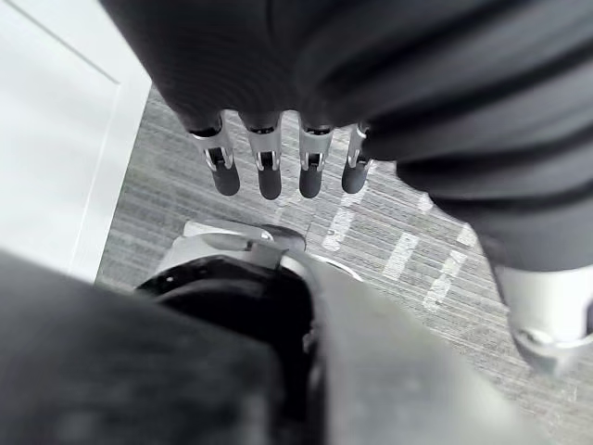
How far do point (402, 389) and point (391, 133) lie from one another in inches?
2.53

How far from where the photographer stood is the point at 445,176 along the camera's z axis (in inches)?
3.49

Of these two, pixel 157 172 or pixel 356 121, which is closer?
pixel 356 121

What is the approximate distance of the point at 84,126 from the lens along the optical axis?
0.522 metres

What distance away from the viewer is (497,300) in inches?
26.21

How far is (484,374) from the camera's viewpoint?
684 mm

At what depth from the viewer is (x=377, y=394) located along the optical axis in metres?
0.064

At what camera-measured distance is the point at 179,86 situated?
0.254ft

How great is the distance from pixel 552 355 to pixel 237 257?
142 millimetres

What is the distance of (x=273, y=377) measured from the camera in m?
0.064

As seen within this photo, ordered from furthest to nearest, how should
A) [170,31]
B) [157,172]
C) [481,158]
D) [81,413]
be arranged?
[157,172]
[481,158]
[170,31]
[81,413]

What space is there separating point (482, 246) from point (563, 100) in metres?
0.051

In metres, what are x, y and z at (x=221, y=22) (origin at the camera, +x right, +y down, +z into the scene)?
(-0.017, -0.042, 0.059)

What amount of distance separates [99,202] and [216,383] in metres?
0.695

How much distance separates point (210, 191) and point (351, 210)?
1.055 feet

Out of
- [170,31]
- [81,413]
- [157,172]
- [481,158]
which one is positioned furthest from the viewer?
[157,172]

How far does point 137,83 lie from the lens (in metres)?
0.599

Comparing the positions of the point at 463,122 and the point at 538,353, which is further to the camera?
the point at 538,353

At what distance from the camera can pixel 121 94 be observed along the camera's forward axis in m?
0.571

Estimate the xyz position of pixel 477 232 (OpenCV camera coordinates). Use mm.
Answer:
(56, 2, 91)

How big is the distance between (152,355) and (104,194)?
2.248ft

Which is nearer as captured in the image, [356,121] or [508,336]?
[356,121]

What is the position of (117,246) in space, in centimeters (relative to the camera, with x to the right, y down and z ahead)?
(-42.6, 4.4, 64.4)
